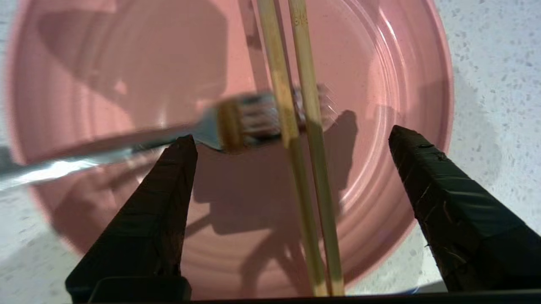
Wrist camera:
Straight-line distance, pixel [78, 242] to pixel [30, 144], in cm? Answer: 6.2 centimetres.
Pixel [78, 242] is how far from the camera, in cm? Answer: 15.9 centimetres.
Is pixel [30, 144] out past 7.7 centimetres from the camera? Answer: Yes.
